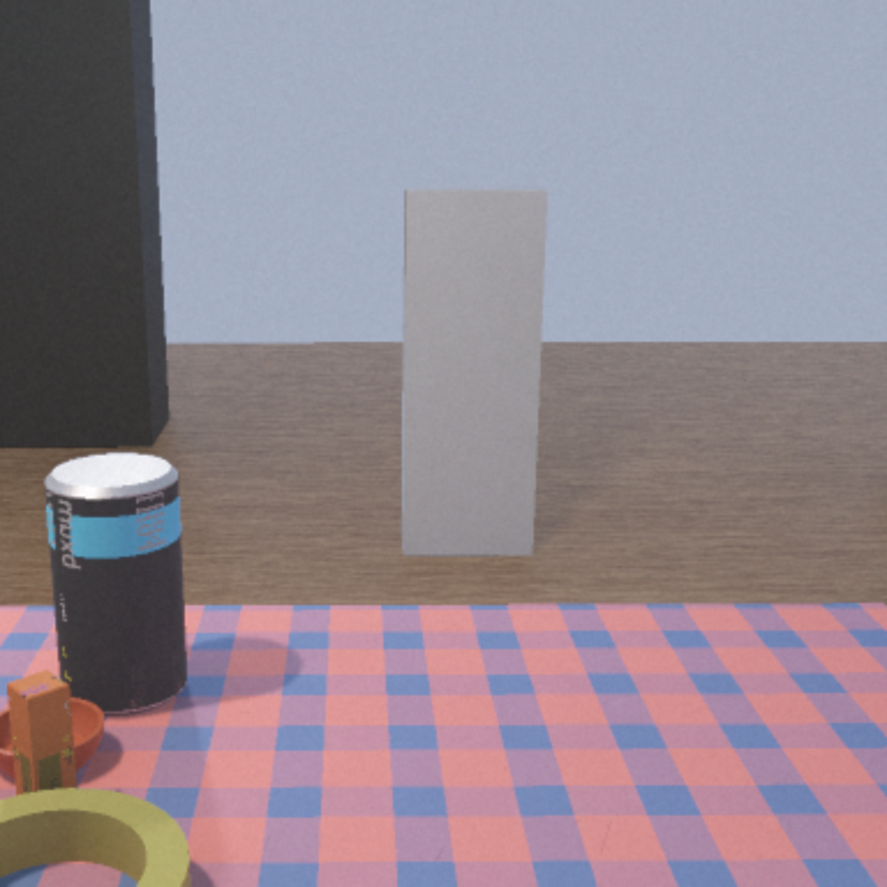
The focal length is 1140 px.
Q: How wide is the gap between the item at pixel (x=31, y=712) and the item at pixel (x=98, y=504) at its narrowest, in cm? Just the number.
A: 6.9
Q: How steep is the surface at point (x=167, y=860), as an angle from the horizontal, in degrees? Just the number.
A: 0
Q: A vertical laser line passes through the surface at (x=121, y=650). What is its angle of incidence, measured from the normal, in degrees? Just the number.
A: 90
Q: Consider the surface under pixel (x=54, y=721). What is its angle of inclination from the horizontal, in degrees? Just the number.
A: 90
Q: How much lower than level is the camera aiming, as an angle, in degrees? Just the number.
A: 15
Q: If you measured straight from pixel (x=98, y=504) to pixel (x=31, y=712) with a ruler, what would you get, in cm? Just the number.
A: 11.2
